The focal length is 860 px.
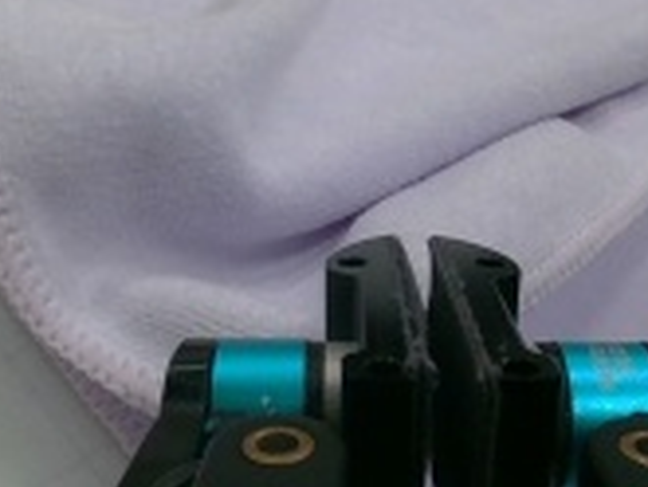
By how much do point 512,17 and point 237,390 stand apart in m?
0.207

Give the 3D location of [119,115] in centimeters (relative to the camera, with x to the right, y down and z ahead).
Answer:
(-3.2, -2.0, 13.6)

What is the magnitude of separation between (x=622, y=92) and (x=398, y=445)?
19.6 cm

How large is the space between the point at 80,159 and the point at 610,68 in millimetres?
164

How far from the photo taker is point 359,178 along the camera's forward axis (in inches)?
7.20

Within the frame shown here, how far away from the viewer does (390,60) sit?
22.9cm

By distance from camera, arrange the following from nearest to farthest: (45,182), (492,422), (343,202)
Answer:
(492,422), (45,182), (343,202)

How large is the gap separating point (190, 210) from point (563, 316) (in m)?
0.084

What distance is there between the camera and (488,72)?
0.222 metres

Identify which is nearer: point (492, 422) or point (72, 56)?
point (492, 422)

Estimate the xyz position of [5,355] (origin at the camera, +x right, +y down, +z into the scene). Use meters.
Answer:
(-0.055, 0.020, 0.148)

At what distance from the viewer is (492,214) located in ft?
0.591

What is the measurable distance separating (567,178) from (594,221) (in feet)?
0.040

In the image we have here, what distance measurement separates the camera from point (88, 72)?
13.0 centimetres

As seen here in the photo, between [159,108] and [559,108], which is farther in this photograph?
[559,108]

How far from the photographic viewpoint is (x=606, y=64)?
241mm

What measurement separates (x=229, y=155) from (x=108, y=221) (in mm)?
30

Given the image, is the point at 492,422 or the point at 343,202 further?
the point at 343,202

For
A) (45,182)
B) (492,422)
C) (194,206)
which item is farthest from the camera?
(194,206)

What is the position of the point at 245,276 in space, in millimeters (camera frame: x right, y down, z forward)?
(-16, 7, 169)

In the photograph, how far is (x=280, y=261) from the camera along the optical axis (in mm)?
174

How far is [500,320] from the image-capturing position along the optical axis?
0.287ft

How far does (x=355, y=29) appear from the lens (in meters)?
0.236
